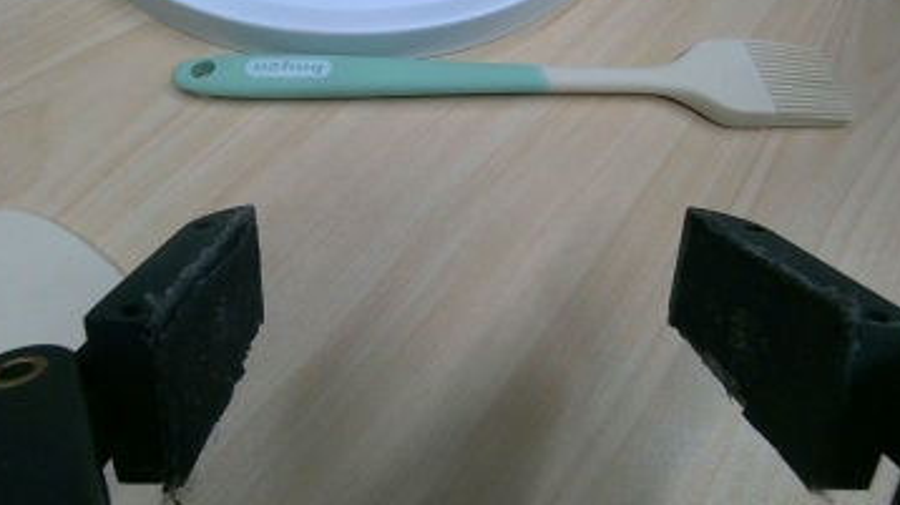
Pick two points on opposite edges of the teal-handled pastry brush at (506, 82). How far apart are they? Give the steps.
Actual span: about 20.3 cm
Opposite edges: (174, 82), (835, 82)
Span in the image = 835 - 174 = 661 px
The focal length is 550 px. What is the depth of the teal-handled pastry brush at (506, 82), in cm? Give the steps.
Depth = focal length * actual span / span in the image = 550 * 20.3 / 661 = 16.9 cm
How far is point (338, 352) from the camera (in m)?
0.126
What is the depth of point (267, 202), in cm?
14.4
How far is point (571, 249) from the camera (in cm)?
14.3
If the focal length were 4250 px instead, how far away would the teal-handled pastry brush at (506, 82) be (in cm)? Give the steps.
Depth = focal length * actual span / span in the image = 4250 * 20.3 / 661 = 130.5 cm
